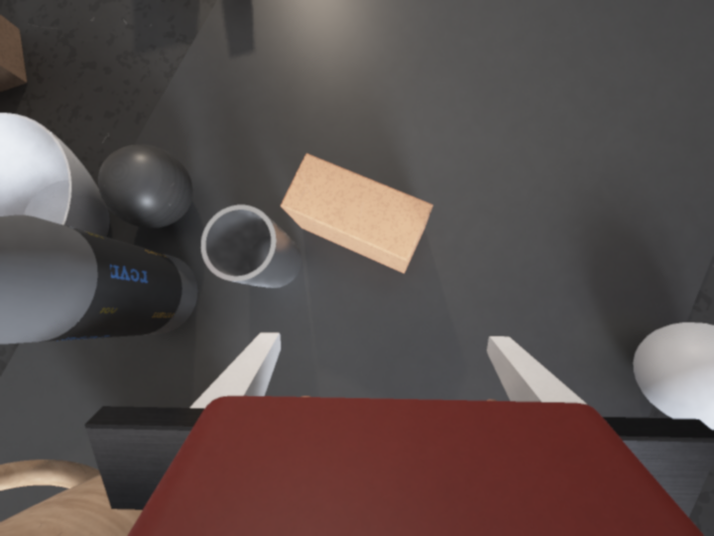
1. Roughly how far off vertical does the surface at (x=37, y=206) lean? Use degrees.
90
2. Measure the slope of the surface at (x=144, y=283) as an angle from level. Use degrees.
90
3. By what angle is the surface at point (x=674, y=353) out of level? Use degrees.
61
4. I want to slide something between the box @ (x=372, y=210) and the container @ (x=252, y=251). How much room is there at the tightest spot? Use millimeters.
7
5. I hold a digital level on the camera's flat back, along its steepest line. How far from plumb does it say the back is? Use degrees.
80
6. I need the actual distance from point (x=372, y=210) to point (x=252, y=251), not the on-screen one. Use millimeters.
77
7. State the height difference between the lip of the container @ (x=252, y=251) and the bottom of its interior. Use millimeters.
43
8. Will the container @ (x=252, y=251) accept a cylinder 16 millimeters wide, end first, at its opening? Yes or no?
yes
